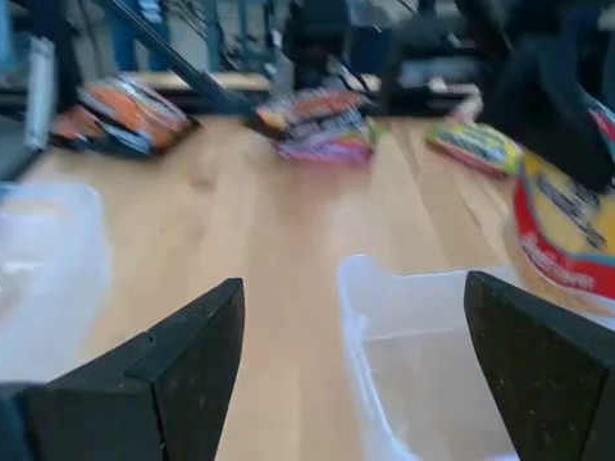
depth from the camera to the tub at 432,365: 303 mm
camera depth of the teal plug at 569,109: No teal plug in view
